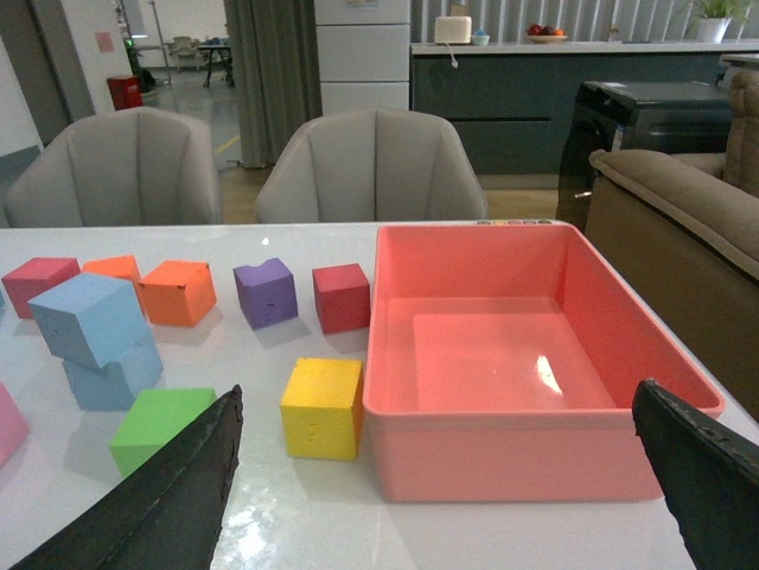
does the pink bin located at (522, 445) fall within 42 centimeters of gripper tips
Yes.
